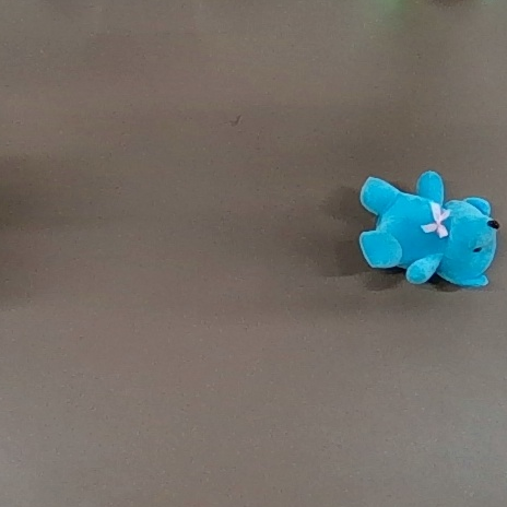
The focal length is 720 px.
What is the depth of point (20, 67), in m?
1.244
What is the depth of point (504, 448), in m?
1.008
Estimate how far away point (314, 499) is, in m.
0.992
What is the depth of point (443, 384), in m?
1.040
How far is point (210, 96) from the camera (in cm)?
121.6
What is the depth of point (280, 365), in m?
1.053
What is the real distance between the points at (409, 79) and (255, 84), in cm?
25.9
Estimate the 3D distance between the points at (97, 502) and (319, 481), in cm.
30.8
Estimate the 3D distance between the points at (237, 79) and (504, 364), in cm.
60.8
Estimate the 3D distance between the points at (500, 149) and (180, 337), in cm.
60.6
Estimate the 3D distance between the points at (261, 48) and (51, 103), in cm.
37.3
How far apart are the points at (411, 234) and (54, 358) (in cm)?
54.8
